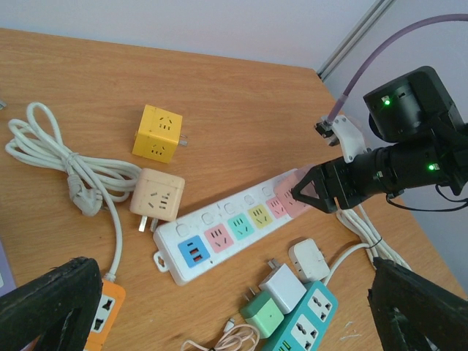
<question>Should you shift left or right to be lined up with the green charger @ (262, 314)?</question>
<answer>right</answer>
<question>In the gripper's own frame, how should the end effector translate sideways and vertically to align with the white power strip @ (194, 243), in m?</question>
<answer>0.053 left; 0.174 down</answer>
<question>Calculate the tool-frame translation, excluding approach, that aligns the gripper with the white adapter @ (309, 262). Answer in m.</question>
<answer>0.120 right; 0.256 down</answer>
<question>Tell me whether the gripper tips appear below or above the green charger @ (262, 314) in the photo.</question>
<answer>above</answer>
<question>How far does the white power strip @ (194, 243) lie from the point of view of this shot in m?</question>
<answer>0.375</answer>
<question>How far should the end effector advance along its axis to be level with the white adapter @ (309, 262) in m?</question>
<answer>0.279</answer>
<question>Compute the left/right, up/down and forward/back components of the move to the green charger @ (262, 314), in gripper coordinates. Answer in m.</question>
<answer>0.036 right; 0.250 down; 0.180 forward</answer>
